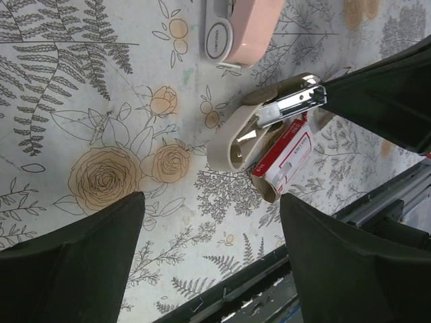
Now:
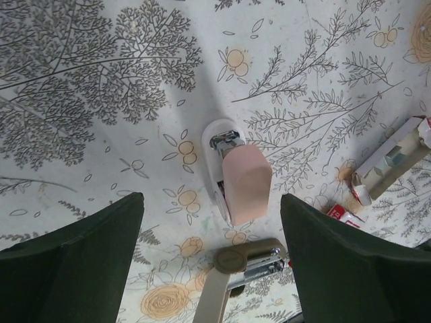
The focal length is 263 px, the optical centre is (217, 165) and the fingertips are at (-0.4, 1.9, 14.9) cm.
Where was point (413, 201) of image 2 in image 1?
[336, 158]
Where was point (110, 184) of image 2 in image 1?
out of view
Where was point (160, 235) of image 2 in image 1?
[136, 61]
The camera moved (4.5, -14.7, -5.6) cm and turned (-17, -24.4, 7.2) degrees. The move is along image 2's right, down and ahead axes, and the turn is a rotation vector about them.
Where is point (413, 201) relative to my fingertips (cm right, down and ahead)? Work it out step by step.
In image 1: (336, 158)
Lens distortion: small
Without the rotation = (336, 158) rotated by (17, 24.4, -7.2) degrees = (528, 23)
Parallax in y = 23 - 201 = -178 px
Pixels from centre = 23 - 165 = -142 px
Depth = (focal length * move down - pixels from centre * move ahead) / parallax = (263 * (-14.7) - (-142) * (-5.6)) / (-178) = (-3866.1 - 795.2) / (-178) = -4661.3 / (-178) = 26.2 cm
Right of the camera: about 19.9 cm
Down from the camera: about 3.7 cm
Offset = (right, down, depth) - fingertips = (19.9, 3.7, 26.2) - (-0.4, 1.9, 14.9) = (20.3, 1.8, 11.3) cm
Between the fingers? no
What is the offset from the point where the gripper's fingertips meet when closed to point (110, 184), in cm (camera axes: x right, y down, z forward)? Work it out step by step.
In image 1: out of view, so can't triangulate
Estimated depth: about 16.0 cm
Right of the camera = (x - centre x) * depth / focal length = (110 - 217) * 16.0 / 263 = -6.5 cm
Down from the camera = (y - centre y) * depth / focal length = (184 - 165) * 16.0 / 263 = 1.2 cm
Offset = (right, down, depth) - fingertips = (-6.5, 1.2, 16.0) - (-0.4, 1.9, 14.9) = (-6.1, -0.7, 1.1) cm
Between the fingers? no
